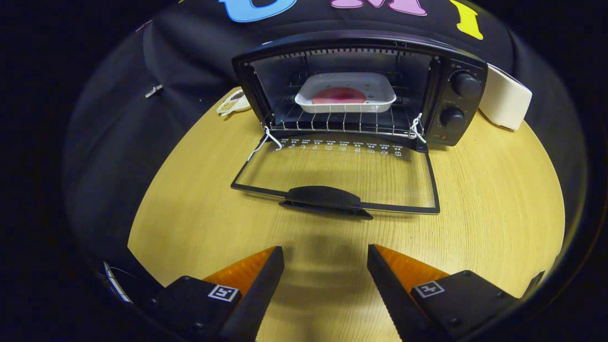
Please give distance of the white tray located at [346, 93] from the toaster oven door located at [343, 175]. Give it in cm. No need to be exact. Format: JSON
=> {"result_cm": 14}
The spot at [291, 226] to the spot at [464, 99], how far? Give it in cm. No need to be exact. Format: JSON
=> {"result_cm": 30}
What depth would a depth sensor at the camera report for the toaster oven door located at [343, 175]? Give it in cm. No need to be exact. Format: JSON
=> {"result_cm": 25}
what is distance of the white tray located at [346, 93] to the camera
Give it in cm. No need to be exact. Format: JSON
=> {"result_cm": 25}
